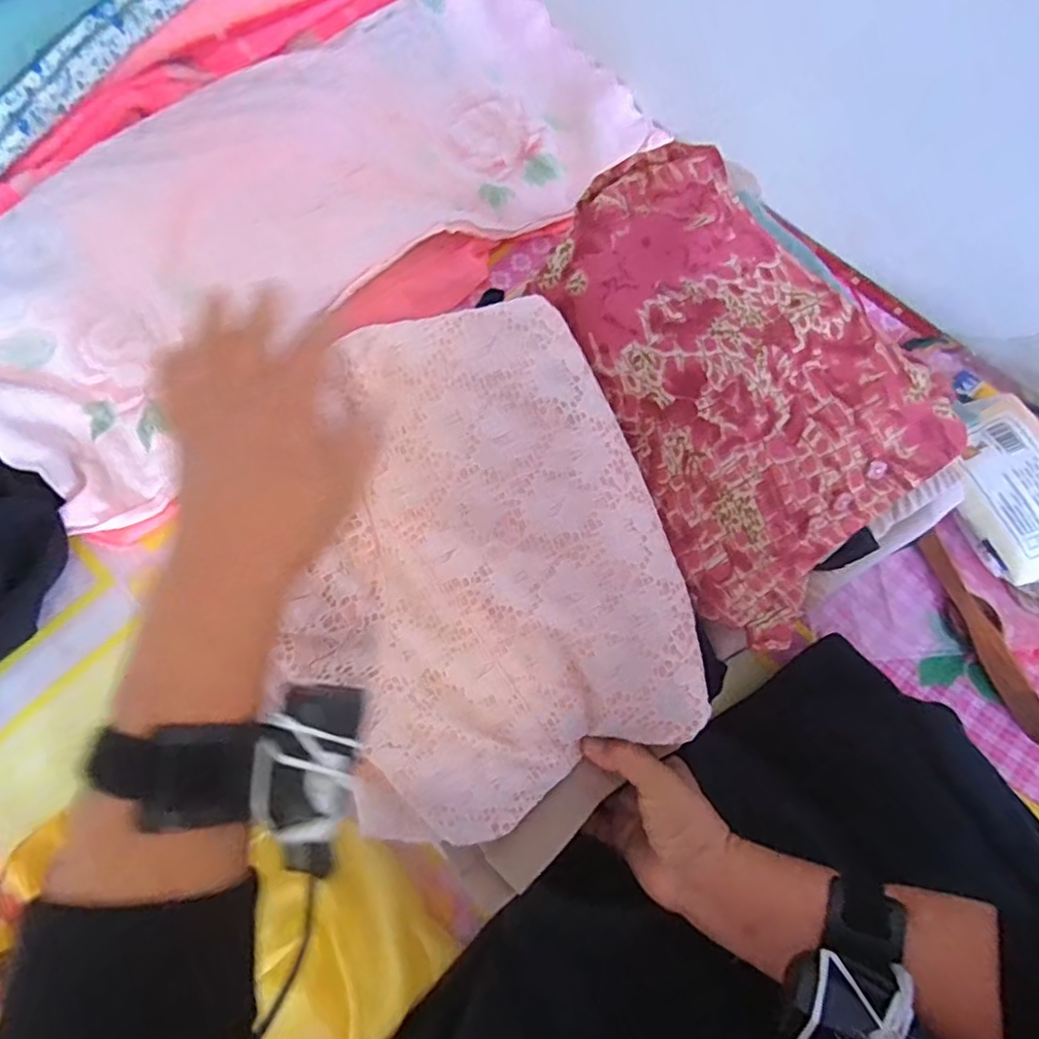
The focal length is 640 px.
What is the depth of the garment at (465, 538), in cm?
37.1
